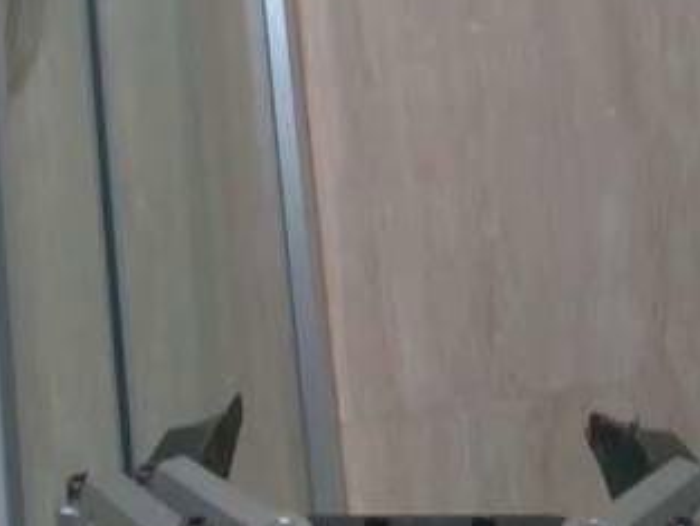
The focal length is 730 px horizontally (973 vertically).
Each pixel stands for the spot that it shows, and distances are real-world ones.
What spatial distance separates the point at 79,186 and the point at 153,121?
0.107 metres

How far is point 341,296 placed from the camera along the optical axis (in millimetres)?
797

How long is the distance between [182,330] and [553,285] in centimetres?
39.2

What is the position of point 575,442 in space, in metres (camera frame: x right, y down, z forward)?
(0.230, 0.136, 0.734)

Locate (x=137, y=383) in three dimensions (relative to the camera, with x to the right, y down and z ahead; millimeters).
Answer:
(-135, 56, 471)

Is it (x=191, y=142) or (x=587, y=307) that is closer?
(x=191, y=142)

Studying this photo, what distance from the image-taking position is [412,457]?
2.513 ft

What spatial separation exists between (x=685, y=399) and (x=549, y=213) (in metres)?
0.195

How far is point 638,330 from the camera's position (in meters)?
0.729

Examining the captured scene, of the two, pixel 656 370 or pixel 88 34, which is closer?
pixel 88 34

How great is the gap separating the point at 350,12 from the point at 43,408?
1.714ft

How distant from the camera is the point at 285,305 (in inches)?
30.63

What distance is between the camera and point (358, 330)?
2.590 feet

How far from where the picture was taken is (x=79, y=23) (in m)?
0.450

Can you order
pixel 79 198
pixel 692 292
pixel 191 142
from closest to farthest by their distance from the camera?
1. pixel 79 198
2. pixel 191 142
3. pixel 692 292

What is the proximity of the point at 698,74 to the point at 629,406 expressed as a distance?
271mm

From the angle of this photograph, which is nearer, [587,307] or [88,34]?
[88,34]

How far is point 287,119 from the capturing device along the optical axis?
0.790 m

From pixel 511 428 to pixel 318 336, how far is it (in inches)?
8.43

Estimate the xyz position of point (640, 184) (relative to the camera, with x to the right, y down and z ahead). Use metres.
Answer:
(0.305, -0.062, 0.740)

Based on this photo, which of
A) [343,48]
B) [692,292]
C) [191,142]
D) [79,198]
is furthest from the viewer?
[343,48]

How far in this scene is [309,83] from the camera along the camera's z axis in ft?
2.701

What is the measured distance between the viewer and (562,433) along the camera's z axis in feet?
2.416
